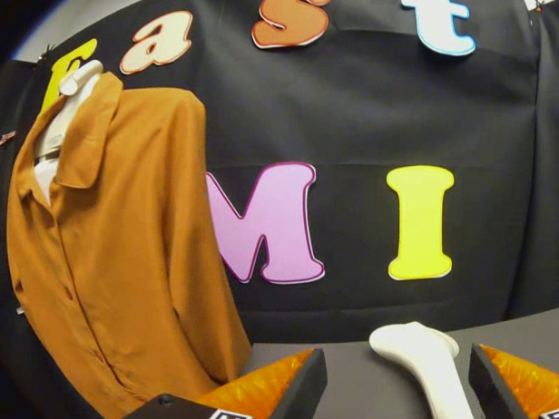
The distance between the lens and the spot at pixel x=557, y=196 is fifty-six centimetres.
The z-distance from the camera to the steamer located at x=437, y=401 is seventeen centimetres.
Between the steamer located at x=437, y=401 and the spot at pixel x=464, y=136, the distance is seventy-two centimetres.
